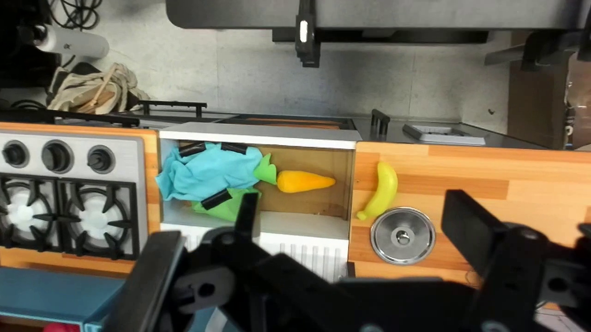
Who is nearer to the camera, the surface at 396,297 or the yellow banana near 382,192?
The surface at 396,297 is nearer the lens.
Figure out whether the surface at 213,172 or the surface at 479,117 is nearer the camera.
The surface at 213,172 is the nearer one.
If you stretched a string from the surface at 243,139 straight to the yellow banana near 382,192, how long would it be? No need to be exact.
25 centimetres
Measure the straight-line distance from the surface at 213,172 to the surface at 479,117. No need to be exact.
Estimated: 85 centimetres.
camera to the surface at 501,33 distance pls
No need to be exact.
Somewhere near 101 centimetres.
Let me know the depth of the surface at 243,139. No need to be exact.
It's 58 centimetres away.
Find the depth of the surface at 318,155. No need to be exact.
Maybe 64 centimetres.
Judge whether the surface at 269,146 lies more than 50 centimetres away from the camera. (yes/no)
yes
